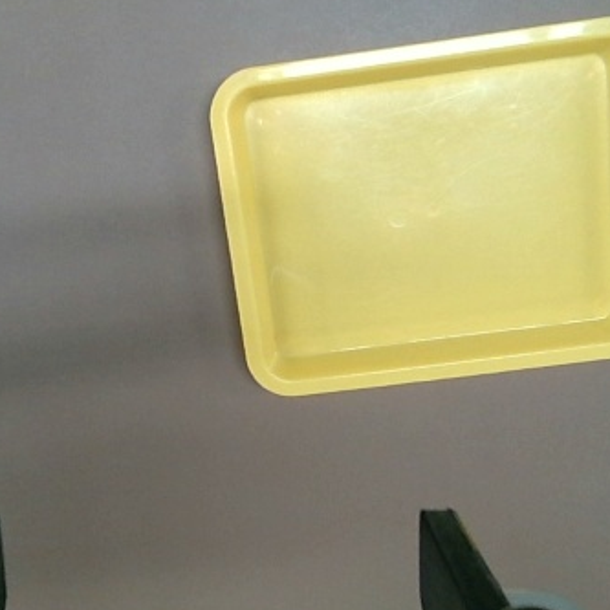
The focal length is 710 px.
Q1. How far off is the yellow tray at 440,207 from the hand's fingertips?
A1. 17.7 inches from the fingertips.

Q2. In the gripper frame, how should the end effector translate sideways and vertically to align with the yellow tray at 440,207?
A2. It's 6.3 inches right and 2.3 inches up.

